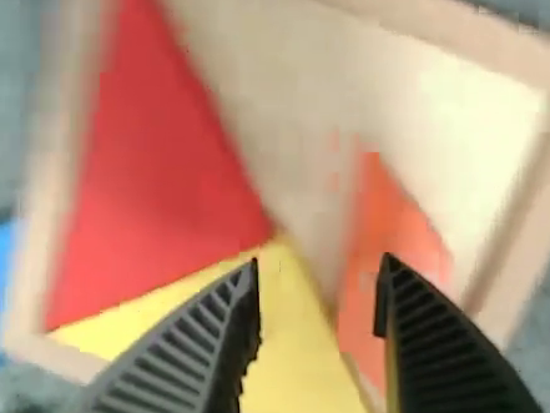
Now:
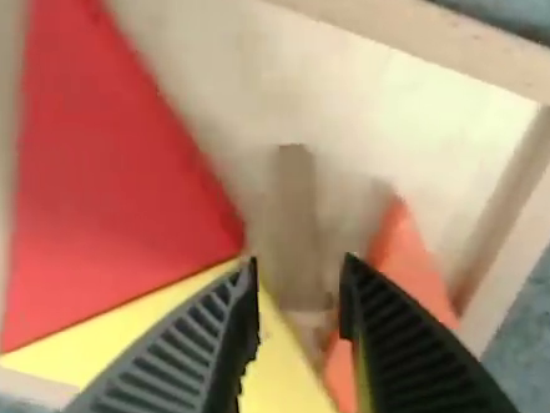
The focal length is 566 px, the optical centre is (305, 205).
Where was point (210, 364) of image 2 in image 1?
on the gripper
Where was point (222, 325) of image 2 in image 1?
on the gripper
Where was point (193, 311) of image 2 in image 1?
on the gripper
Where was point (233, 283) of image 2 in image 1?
on the gripper
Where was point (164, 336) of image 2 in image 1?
on the gripper
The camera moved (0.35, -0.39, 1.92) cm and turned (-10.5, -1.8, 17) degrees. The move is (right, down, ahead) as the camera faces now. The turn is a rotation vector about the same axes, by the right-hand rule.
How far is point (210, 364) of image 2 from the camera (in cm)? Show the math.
Same point in image 1: it moves with the camera, so can't triangulate
Depth by eye ≈ 9.2 cm
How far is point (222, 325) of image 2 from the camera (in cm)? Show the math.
Same point in image 1: it moves with the camera, so can't triangulate
Depth by eye ≈ 10.0 cm
